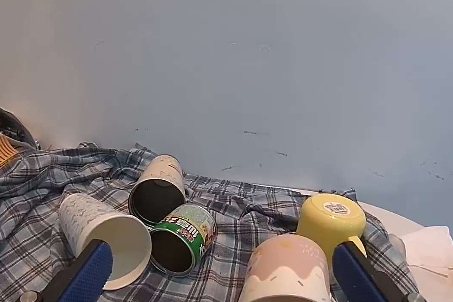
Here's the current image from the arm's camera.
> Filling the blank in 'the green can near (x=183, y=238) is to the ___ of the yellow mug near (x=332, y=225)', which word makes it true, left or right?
left
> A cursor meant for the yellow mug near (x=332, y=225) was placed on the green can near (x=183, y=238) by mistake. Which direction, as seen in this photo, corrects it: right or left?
right
